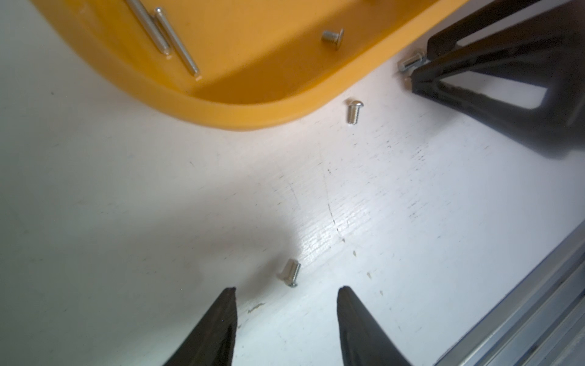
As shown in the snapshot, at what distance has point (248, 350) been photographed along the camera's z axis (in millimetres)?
123

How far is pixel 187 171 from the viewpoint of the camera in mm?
113

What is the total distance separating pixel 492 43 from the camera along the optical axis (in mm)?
99

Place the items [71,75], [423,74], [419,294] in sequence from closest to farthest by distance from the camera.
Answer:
[71,75] < [423,74] < [419,294]

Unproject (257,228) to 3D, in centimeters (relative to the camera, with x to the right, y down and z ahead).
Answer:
(-1.9, 2.7, 12.3)

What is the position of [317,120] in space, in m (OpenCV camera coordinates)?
(0.017, -0.035, 0.130)

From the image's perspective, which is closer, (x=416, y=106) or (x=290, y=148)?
(x=290, y=148)

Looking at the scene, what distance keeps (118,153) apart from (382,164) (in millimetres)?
157

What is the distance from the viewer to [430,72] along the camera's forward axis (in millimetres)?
125

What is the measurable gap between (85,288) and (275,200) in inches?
4.16

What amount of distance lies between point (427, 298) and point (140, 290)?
19.1cm

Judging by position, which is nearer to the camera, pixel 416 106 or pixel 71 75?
pixel 71 75

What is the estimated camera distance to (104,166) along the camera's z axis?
10.5 cm

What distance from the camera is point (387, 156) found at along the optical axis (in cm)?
14.3

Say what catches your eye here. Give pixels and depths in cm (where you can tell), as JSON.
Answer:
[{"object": "storage box", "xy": [253, 118]}, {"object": "desktop", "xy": [127, 190], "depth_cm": 10.7}]

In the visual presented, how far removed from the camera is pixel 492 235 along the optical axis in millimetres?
168

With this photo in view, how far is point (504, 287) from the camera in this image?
0.563 ft

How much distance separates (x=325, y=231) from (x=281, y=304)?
5.1 cm
